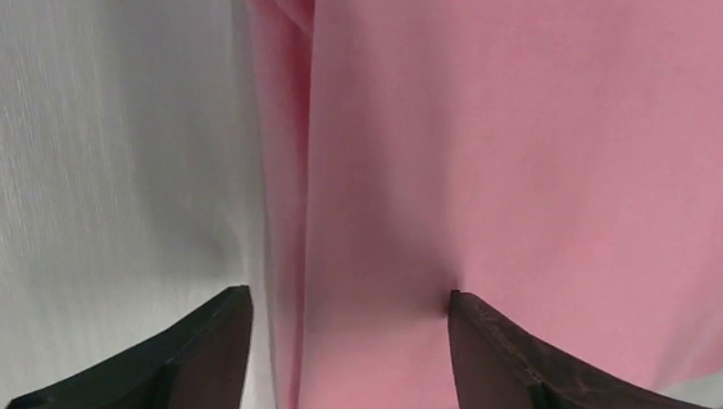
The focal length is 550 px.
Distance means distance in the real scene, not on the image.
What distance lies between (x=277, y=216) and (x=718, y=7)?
13.1 centimetres

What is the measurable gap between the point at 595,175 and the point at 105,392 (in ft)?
0.466

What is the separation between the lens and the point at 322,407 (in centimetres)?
16.5

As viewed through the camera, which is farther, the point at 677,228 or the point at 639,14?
the point at 677,228

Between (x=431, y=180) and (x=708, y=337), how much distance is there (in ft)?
0.534

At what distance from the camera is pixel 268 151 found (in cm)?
13.2

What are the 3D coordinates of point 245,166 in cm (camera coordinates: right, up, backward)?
(-2.9, 0.9, -13.7)

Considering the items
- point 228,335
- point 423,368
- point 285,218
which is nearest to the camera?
point 228,335

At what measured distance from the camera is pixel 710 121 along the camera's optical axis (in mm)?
171

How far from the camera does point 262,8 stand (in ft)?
0.386

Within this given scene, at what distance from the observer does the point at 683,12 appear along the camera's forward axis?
0.149 metres

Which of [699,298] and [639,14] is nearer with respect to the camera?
[639,14]

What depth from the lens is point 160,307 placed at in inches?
5.86

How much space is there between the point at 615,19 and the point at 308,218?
3.65 inches

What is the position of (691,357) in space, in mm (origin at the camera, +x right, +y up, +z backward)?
(138, -64, -228)

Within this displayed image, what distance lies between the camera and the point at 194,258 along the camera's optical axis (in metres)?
0.145

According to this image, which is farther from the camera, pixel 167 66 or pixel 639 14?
pixel 639 14

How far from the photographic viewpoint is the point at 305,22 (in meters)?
0.119

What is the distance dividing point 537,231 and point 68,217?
0.418 ft

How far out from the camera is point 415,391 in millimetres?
177

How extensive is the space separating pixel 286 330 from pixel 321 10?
0.287 feet

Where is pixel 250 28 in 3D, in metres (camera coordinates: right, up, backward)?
(-0.024, 0.037, -0.120)

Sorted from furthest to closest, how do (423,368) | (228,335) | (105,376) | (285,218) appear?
1. (423,368)
2. (285,218)
3. (228,335)
4. (105,376)
